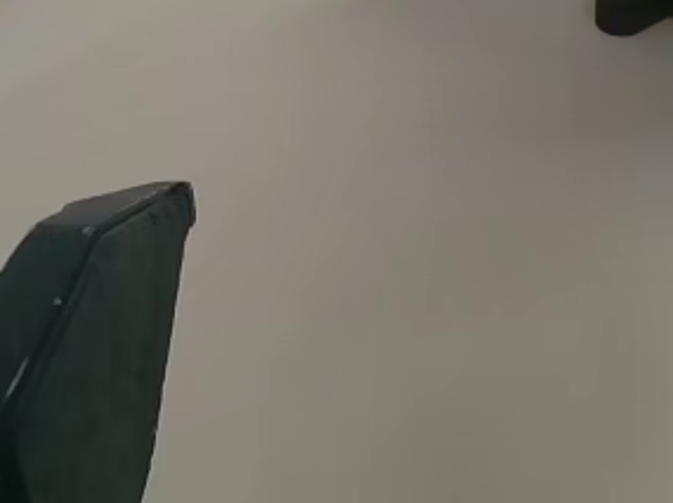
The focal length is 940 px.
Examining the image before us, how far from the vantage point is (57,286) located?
0.238 feet

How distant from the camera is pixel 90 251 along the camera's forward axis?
0.08 m

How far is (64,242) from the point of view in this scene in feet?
0.26

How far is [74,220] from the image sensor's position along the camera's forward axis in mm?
84

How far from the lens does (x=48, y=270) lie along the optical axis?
0.07 m

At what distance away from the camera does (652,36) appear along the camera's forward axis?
0.38 metres

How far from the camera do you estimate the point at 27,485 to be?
65mm
